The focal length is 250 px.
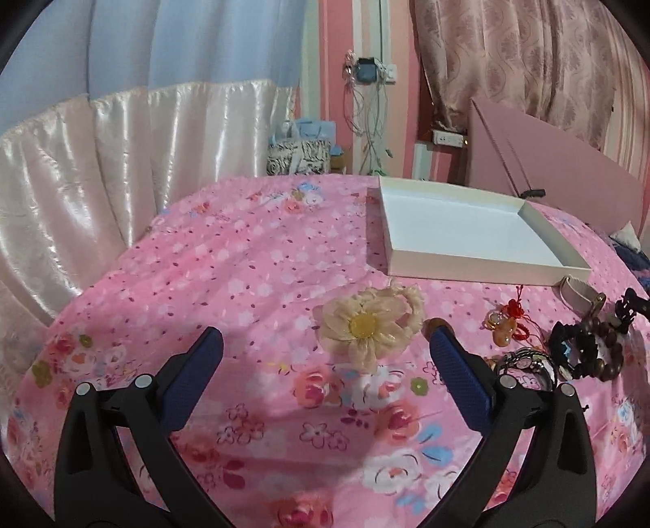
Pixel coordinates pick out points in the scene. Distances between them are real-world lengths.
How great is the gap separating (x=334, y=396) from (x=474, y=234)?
31.5 centimetres

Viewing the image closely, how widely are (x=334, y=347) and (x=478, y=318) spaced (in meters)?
0.14

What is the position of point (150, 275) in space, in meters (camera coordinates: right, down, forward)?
(-0.197, 0.017, 0.235)

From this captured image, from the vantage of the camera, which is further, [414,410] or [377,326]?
[377,326]

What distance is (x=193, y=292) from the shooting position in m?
0.23

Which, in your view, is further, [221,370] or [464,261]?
[464,261]

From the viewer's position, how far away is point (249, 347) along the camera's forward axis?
0.612 ft

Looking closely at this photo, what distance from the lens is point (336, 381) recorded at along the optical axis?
0.16 m

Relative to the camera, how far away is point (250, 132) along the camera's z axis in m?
0.55

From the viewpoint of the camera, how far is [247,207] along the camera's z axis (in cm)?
37.5

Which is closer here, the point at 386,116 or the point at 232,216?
the point at 232,216

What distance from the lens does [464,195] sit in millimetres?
418

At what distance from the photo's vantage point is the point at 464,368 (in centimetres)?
7.2

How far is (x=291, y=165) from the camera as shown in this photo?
701mm

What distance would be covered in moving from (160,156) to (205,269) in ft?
0.99

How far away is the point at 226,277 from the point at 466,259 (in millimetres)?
250

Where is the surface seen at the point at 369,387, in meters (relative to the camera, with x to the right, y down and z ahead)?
(0.031, 0.089, 0.158)

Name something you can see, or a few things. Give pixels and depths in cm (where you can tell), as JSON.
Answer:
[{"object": "wooden bead bracelet", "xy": [601, 349]}, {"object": "red-and-amber charm", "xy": [506, 325], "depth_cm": 18.8}, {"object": "pale band", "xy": [576, 290]}, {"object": "cream fabric flower scrunchie", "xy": [368, 325], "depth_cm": 18.4}, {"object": "shallow white box", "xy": [467, 228], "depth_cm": 34.9}]
